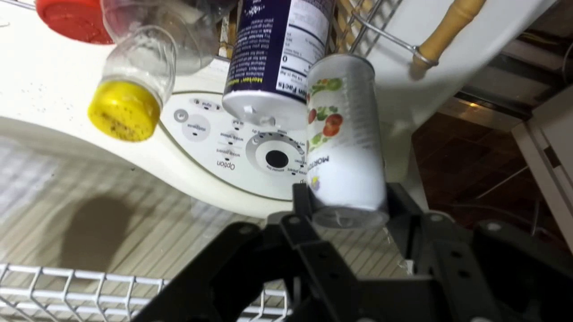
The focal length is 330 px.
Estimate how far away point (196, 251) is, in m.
0.66
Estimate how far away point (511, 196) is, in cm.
225.9
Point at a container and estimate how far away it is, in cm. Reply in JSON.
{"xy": [345, 175], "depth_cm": 15.3}
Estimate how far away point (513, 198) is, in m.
2.28
